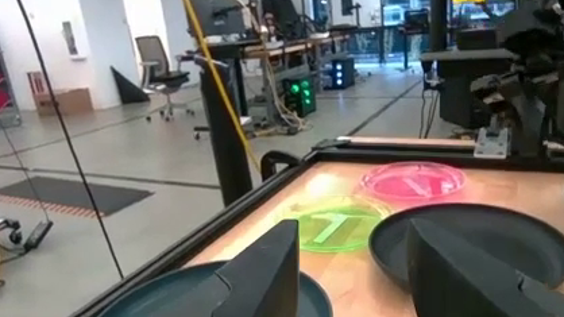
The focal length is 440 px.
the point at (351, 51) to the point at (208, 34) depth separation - 1.41 m
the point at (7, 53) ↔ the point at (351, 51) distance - 4.65 m
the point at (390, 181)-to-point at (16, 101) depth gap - 5.57 m
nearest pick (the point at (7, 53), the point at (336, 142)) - the point at (336, 142)
